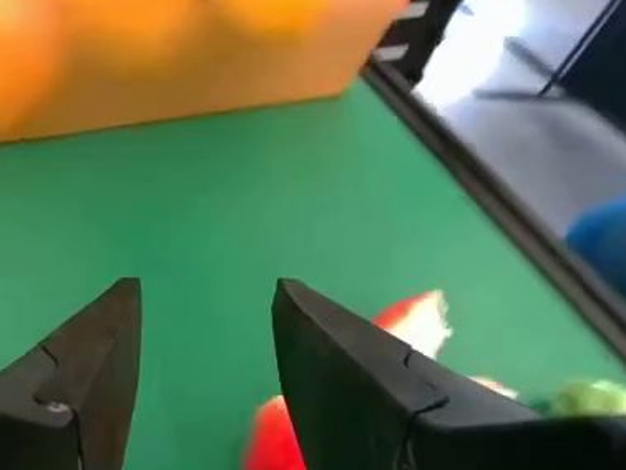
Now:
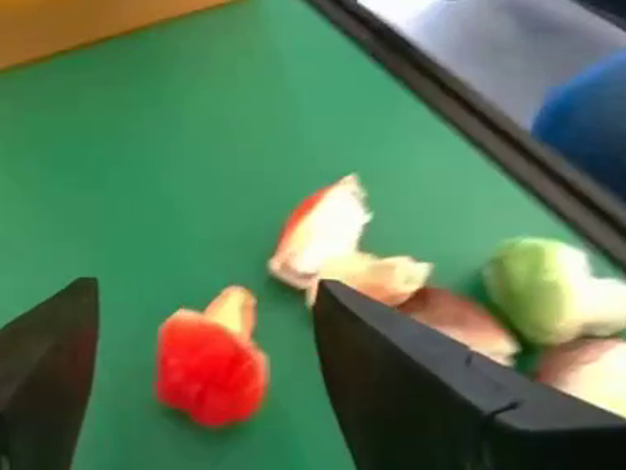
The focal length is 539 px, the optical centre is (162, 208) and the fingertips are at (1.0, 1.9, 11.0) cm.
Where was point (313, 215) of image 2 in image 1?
[402, 322]
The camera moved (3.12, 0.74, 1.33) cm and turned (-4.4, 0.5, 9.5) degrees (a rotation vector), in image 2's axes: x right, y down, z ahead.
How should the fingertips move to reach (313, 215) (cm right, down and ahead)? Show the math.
Match in image 1: (402, 322)
Lens distortion: small
Without the rotation = (402, 322) rotated by (4.4, -0.5, -9.5) degrees = (406, 239)
Shift in x = 406 - 313 = 93 px
Pixels from centre = 406 - 162 = 244 px
Depth = (focal length * move right - pixels from centre * move ahead) / shift = (539 * 3.12 - 244 * 1.33) / 93 = (1681.68 - 324.52) / 93 = 1357.16 / 93 = 14.6 cm
Right of the camera = (x - centre x) * depth / focal length = (313 - 162) * 14.6 / 539 = 4.1 cm
Down from the camera = (y - centre y) * depth / focal length = (215 - 208) * 14.6 / 539 = 0.2 cm
From the fingertips = (right, down, depth) - fingertips = (4.1, 0.2, 14.6) - (1.0, 1.9, 11.0) = (3.1, -1.7, 3.6) cm
Would the fingertips close on that exact spot? no
